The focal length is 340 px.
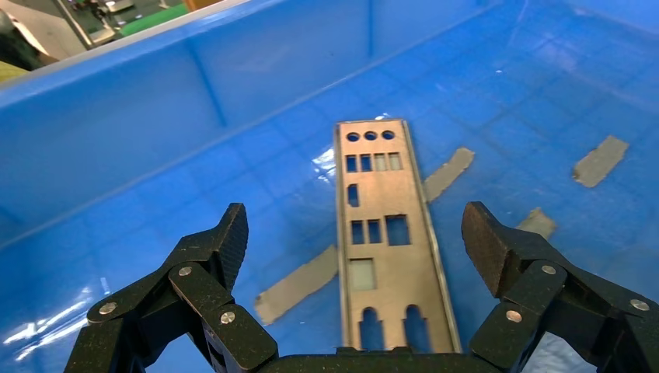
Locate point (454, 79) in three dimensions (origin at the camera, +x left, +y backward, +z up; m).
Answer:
(-0.093, -0.252, 0.083)

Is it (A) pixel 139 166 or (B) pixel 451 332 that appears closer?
(B) pixel 451 332

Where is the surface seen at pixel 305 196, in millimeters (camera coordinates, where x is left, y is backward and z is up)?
(14, -200, -4)

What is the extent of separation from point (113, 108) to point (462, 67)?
0.774 feet

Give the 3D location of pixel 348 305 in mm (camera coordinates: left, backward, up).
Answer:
(-9, -160, -54)

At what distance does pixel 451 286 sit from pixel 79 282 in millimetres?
193

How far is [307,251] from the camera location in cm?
18.0

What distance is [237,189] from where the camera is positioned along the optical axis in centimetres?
20.7

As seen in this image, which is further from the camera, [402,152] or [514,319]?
[402,152]

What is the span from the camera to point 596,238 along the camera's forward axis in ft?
0.55

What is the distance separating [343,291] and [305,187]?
0.07 meters

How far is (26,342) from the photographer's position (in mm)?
162

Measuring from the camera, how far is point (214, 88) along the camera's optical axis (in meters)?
0.20

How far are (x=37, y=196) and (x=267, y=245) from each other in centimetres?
13.1

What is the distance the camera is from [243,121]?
0.759ft

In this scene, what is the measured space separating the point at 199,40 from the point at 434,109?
154mm

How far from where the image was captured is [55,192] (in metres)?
0.19

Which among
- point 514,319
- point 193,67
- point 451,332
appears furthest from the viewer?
point 193,67

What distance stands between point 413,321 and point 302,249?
0.07 m

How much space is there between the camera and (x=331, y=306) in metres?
0.16

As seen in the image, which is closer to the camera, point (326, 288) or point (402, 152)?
point (326, 288)

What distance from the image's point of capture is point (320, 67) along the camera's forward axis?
0.24 meters

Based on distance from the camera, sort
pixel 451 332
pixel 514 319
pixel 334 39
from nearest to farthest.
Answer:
pixel 514 319 → pixel 451 332 → pixel 334 39
